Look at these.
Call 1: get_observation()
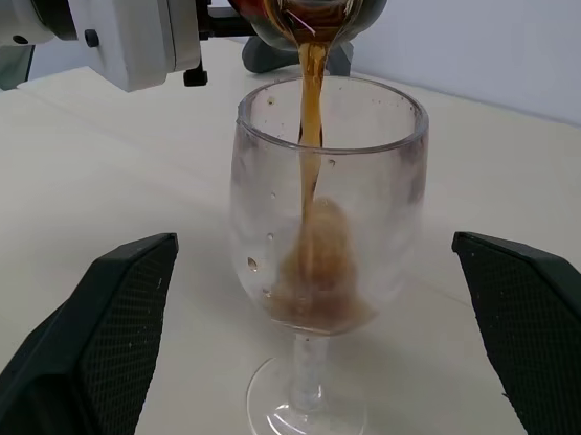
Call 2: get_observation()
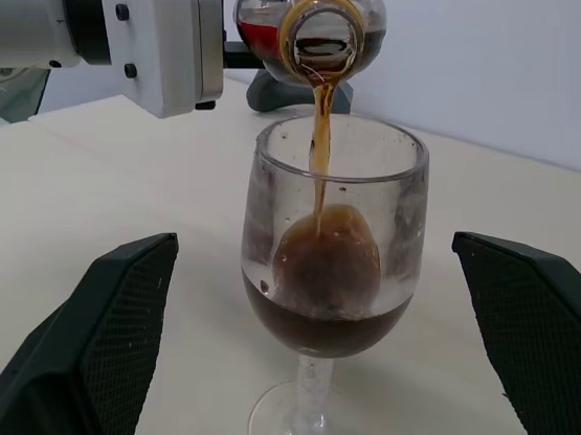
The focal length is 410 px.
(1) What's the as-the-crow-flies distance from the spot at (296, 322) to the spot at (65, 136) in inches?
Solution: From the spot at (296, 322) to the spot at (65, 136) it is 20.0 in.
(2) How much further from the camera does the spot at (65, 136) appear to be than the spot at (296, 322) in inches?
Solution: The camera's distance to the spot at (65, 136) is greater than its distance to the spot at (296, 322) by 15.0 in.
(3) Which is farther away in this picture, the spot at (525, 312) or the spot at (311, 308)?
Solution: Comparing how far the spot at (525, 312) and the spot at (311, 308) are from the camera, the farther is the spot at (311, 308).
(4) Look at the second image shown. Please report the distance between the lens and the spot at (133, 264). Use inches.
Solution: The depth of the spot at (133, 264) is 2.9 in.
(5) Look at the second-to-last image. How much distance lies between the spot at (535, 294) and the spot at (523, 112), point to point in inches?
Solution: The spot at (535, 294) and the spot at (523, 112) are 21.9 in apart.
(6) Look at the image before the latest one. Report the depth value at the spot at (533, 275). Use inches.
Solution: The estimated depth of the spot at (533, 275) from the camera is 2.9 in.
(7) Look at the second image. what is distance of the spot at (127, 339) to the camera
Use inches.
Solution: The distance between the lens and the spot at (127, 339) is 2.7 in.
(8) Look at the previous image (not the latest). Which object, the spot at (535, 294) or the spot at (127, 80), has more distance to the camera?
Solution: Seen from the camera, of the spot at (535, 294) and the spot at (127, 80) the further one is the spot at (127, 80).
